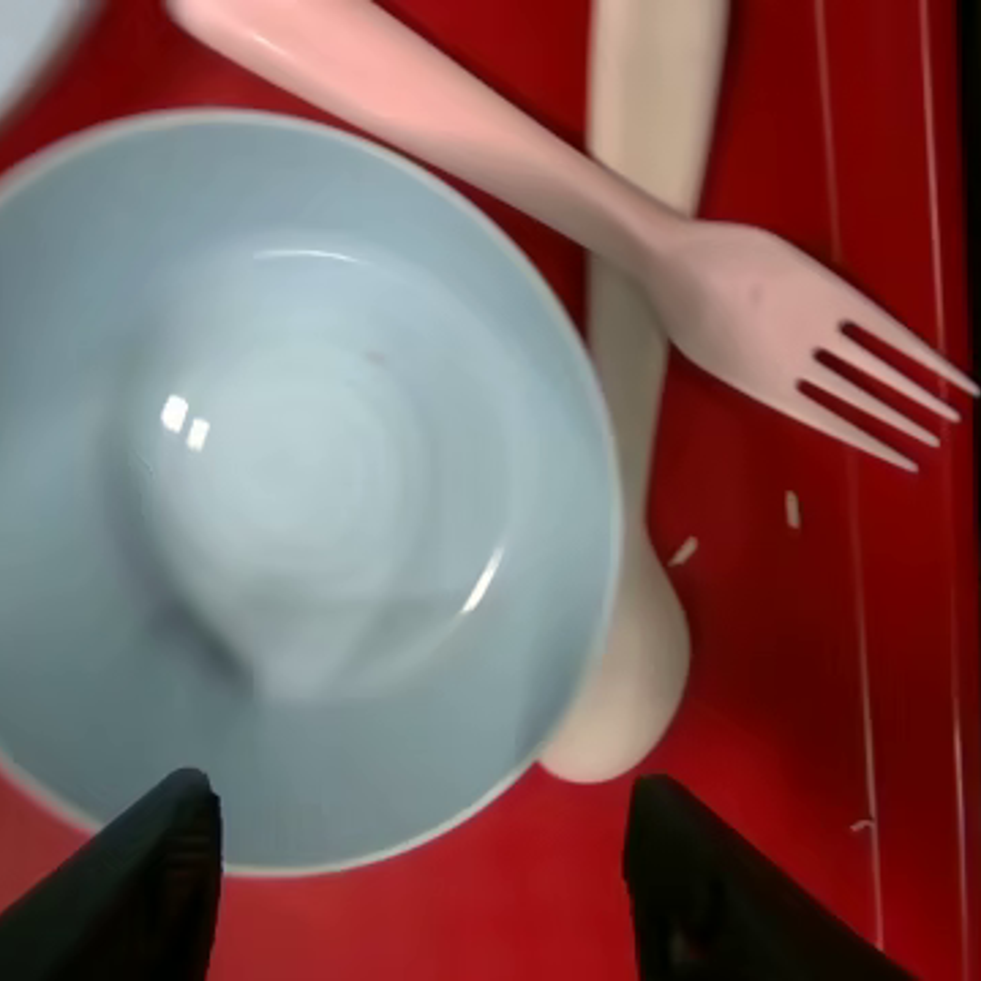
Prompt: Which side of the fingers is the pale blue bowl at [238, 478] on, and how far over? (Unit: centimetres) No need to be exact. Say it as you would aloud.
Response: left by four centimetres

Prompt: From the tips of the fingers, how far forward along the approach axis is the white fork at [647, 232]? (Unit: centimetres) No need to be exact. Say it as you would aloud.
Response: nine centimetres

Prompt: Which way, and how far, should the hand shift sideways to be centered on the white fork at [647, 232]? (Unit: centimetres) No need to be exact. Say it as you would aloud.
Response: right by four centimetres

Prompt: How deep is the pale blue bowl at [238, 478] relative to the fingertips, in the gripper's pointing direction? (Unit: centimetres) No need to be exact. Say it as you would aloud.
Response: nine centimetres

